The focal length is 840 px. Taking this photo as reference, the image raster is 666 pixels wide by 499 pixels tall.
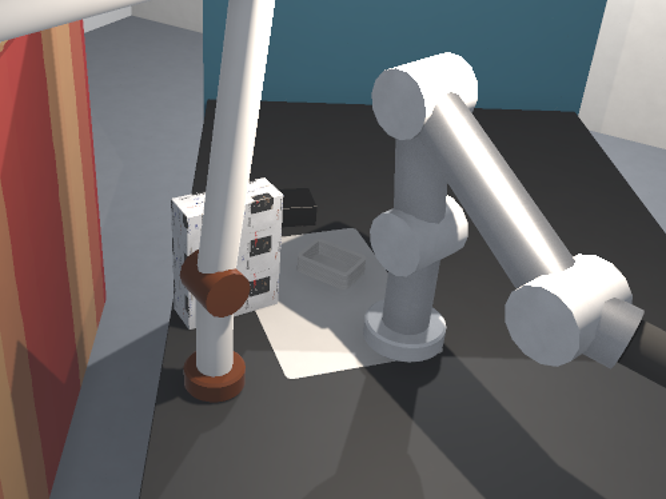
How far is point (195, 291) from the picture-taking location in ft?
3.585

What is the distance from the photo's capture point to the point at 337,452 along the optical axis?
1123mm

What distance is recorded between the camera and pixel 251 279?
1326 mm

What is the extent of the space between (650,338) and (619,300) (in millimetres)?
50

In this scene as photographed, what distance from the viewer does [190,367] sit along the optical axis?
118.6 cm

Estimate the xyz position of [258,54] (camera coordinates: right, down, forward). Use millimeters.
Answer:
(-85, -224, 949)

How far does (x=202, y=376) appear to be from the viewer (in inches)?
46.14

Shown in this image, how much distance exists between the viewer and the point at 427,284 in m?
1.246

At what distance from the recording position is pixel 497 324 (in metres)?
1.388

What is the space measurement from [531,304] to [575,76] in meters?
1.318

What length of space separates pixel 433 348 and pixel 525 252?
1.142 feet

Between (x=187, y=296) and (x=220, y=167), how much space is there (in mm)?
330

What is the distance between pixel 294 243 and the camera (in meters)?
1.545

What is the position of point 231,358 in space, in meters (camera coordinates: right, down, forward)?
(-0.144, 0.154, 1.180)

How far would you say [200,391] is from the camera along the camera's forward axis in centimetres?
116.8

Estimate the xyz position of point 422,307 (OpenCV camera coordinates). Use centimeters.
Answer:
(13.3, 8.7, 126.7)

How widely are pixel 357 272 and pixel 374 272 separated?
0.048 meters
